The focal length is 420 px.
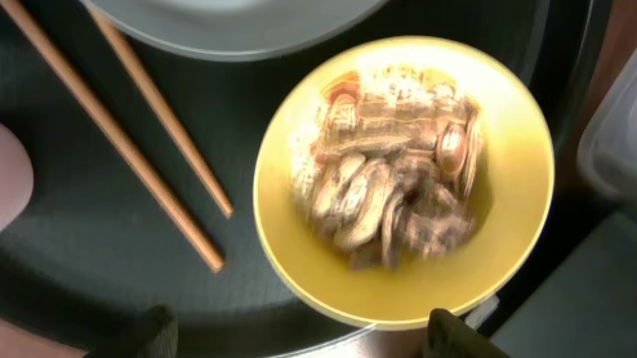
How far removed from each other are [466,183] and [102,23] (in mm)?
182

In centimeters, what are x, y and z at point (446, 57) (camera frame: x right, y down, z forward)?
(4.9, -4.7, 16.3)

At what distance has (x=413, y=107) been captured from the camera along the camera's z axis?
188mm

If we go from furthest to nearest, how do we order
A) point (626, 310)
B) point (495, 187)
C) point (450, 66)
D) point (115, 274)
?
point (626, 310)
point (115, 274)
point (495, 187)
point (450, 66)

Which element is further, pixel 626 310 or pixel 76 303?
pixel 626 310

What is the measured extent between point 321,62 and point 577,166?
143 millimetres

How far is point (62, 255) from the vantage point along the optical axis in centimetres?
21.7

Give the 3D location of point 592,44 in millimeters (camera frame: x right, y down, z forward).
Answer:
(121, -60, 189)

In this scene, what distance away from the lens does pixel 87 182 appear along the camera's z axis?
20.6cm

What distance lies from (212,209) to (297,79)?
79 mm

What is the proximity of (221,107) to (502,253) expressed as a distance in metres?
0.144

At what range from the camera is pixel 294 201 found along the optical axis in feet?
0.663

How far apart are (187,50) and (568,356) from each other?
0.899 ft

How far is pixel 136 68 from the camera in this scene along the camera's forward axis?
187 millimetres

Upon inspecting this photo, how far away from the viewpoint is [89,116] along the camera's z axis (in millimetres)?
197

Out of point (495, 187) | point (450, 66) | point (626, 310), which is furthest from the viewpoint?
point (626, 310)

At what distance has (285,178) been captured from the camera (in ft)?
0.624

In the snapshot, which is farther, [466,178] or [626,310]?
[626,310]

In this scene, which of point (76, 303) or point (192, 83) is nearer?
point (192, 83)

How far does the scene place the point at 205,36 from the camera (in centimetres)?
17.8

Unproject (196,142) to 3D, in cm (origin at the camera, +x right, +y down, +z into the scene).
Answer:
(-6.0, -1.8, 20.4)

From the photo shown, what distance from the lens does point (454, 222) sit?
187 mm
